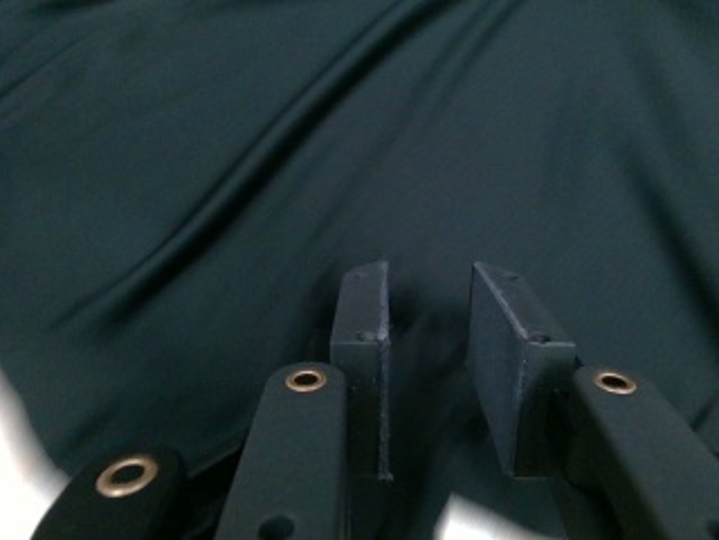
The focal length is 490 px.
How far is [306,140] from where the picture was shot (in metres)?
0.19

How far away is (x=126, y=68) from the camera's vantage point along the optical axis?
20.1 cm

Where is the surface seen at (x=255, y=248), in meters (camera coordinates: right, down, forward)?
(-0.037, -0.008, 0.176)

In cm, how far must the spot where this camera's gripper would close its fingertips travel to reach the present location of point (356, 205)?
8.0

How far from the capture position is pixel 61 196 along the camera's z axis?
181 mm

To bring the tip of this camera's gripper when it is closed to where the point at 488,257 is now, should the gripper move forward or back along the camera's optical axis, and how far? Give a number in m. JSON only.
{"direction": "forward", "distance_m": 0.066}

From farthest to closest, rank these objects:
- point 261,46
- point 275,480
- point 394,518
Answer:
point 261,46
point 394,518
point 275,480

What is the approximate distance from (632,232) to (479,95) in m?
0.08

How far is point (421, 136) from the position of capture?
195 millimetres

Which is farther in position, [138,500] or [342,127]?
[342,127]

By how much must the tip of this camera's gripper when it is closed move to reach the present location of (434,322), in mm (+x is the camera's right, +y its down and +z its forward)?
(10, 11, 56)

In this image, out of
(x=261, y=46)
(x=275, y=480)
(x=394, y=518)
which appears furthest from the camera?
(x=261, y=46)

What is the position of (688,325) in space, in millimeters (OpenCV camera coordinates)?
(124, 21, 176)

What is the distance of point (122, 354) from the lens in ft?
0.53

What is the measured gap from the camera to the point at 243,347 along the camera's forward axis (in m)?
0.17

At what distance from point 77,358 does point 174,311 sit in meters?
0.03

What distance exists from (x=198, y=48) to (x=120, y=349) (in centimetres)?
12.6

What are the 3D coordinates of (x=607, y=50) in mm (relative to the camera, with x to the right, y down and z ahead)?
(113, -100, 215)

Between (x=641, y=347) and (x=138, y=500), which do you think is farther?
(x=641, y=347)

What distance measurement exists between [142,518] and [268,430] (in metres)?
0.02

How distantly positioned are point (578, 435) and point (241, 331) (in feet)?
0.40

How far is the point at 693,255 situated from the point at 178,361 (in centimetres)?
19.3

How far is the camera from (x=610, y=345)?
0.17 metres

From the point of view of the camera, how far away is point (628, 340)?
171 mm

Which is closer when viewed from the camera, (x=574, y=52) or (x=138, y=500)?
(x=138, y=500)

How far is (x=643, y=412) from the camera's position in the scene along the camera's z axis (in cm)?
6.1

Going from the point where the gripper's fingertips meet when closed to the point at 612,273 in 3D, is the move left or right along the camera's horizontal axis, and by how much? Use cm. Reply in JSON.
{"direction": "right", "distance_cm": 8.0}
